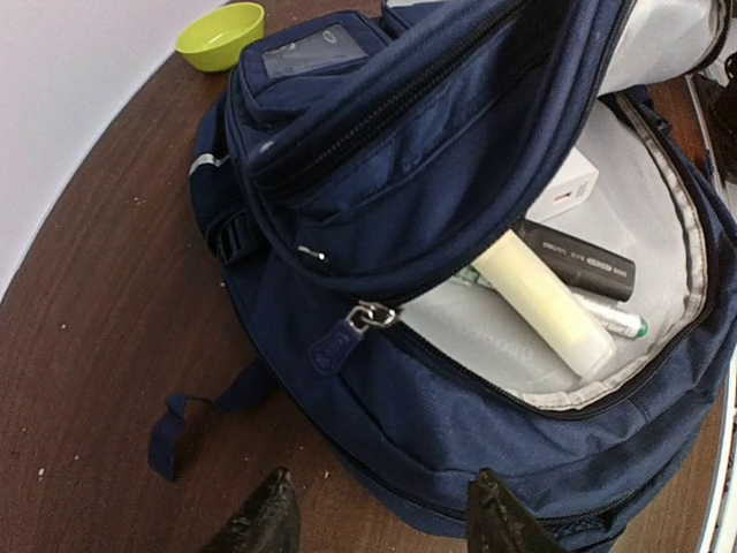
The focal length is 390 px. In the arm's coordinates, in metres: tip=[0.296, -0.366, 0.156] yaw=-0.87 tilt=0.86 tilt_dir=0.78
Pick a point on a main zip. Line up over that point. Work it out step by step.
Main zip: at (366, 315)
Where the gripper would land: (392, 478)
Offset right in the picture ≈ -0.008 m
Offset up in the picture ≈ 0.058 m
Picture right, in the arm's axes = (cos(yaw), sin(yaw)) = (cos(-0.87), sin(-0.87)) = (0.645, -0.764)
Picture up, in the arm's axes = (-sin(yaw), cos(yaw)) = (0.764, 0.645)
Move = offset right × picture right + offset up × picture up = -0.008 × (0.645, -0.764) + 0.058 × (0.764, 0.645) = (0.039, 0.044) m
Target = tip + move = (0.296, -0.366) + (0.039, 0.044) = (0.335, -0.322) m
Length of the move = √(0.039² + 0.044²) = 0.059 m
Lined up before the move (within 0.02 m)? 0.059 ≥ 0.02, so no
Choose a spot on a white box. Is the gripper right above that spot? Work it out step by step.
White box: at (564, 190)
Where the gripper would land: (392, 478)
Offset right in the picture ≈ 0.092 m
Offset up in the picture ≈ 0.133 m
Picture right, in the arm's axes = (cos(yaw), sin(yaw)) = (cos(-0.87), sin(-0.87)) = (0.645, -0.764)
Picture up, in the arm's axes = (-sin(yaw), cos(yaw)) = (0.764, 0.645)
Move = offset right × picture right + offset up × picture up = 0.092 × (0.645, -0.764) + 0.133 × (0.764, 0.645) = (0.161, 0.015) m
Target = tip + move = (0.296, -0.366) + (0.161, 0.015) = (0.457, -0.351) m
Length of the move = √(0.161² + 0.015²) = 0.162 m
Lined up (within 0.02 m)? 0.162 ≥ 0.02, so no
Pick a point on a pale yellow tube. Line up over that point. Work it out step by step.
Pale yellow tube: at (541, 305)
Where the gripper would land: (392, 478)
Offset right in the picture ≈ 0.065 m
Offset up in the picture ≈ 0.067 m
Picture right, in the arm's axes = (cos(yaw), sin(yaw)) = (cos(-0.87), sin(-0.87)) = (0.645, -0.764)
Picture up, in the arm's axes = (-sin(yaw), cos(yaw)) = (0.764, 0.645)
Move = offset right × picture right + offset up × picture up = 0.065 × (0.645, -0.764) + 0.067 × (0.764, 0.645) = (0.093, -0.006) m
Target = tip + move = (0.296, -0.366) + (0.093, -0.006) = (0.389, -0.372) m
Length of the move = √(0.093² + (-0.006)²) = 0.093 m
Lined up before the move (within 0.02 m)? 0.093 ≥ 0.02, so no
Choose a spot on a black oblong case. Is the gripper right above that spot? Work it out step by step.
Black oblong case: at (576, 259)
Where the gripper would land: (392, 478)
Offset right in the picture ≈ 0.089 m
Offset up in the picture ≈ 0.093 m
Picture right, in the arm's axes = (cos(yaw), sin(yaw)) = (cos(-0.87), sin(-0.87)) = (0.645, -0.764)
Picture up, in the arm's axes = (-sin(yaw), cos(yaw)) = (0.764, 0.645)
Move = offset right × picture right + offset up × picture up = 0.089 × (0.645, -0.764) + 0.093 × (0.764, 0.645) = (0.128, -0.008) m
Target = tip + move = (0.296, -0.366) + (0.128, -0.008) = (0.424, -0.374) m
Length of the move = √(0.128² + (-0.008)²) = 0.128 m
Lined up (within 0.02 m)? 0.128 ≥ 0.02, so no
